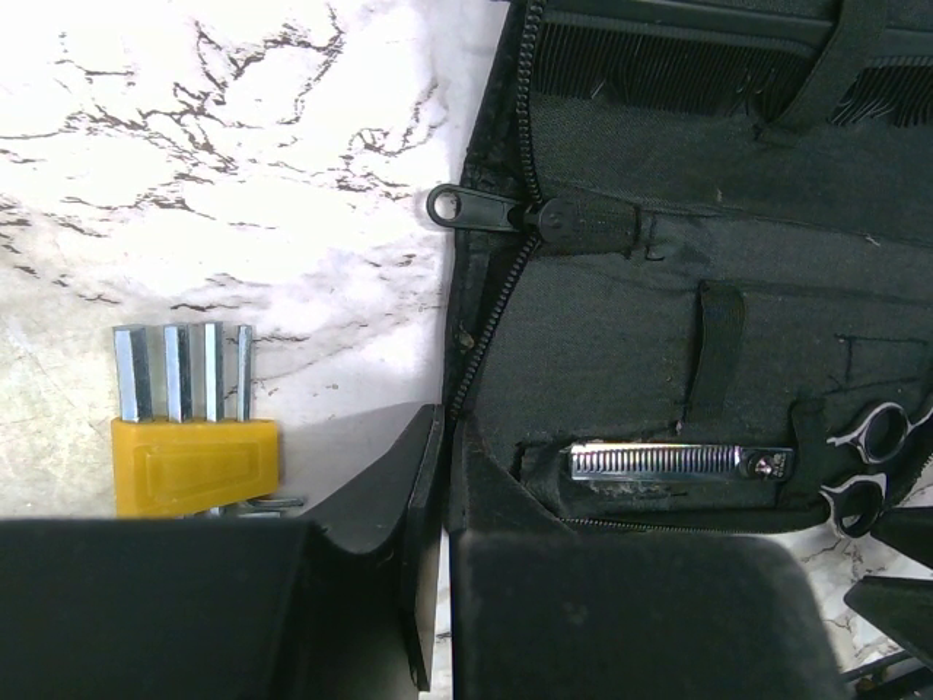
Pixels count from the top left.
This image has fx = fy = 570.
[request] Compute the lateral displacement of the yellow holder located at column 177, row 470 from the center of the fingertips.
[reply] 5.7 cm left
